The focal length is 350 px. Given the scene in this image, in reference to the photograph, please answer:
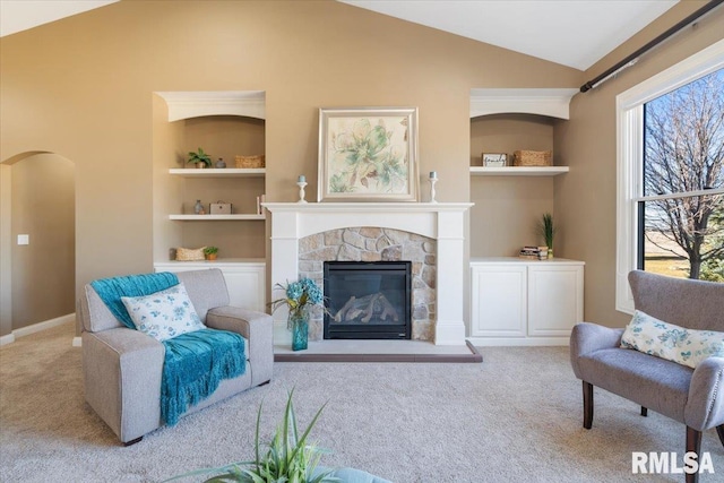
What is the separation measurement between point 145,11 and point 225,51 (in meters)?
0.93

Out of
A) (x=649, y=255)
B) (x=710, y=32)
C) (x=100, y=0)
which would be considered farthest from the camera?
(x=100, y=0)

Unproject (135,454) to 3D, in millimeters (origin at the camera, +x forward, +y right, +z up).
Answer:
(1896, -1232, -1155)

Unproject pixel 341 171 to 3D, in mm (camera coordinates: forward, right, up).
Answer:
(3596, -216, 722)

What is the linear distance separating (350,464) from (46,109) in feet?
14.8

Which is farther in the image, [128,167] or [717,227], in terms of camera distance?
[128,167]

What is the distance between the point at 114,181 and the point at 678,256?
17.0 ft

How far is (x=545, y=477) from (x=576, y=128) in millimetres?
3460

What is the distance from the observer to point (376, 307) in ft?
12.0

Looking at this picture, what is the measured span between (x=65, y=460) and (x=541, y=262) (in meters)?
3.99

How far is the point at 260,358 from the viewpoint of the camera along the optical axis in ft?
8.66

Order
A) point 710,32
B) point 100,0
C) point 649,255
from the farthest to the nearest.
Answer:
point 100,0 > point 649,255 > point 710,32

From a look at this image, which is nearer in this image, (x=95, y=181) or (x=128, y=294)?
(x=128, y=294)

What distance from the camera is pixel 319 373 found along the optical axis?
2.97m

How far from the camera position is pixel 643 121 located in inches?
118

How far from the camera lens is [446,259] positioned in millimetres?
3539

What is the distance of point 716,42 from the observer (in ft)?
7.45

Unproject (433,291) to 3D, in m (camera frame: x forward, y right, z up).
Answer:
(3.60, 0.74, -0.51)

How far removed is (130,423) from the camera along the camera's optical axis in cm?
195

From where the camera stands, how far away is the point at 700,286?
204cm

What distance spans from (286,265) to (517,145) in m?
3.10

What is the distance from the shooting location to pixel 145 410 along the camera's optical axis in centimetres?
200
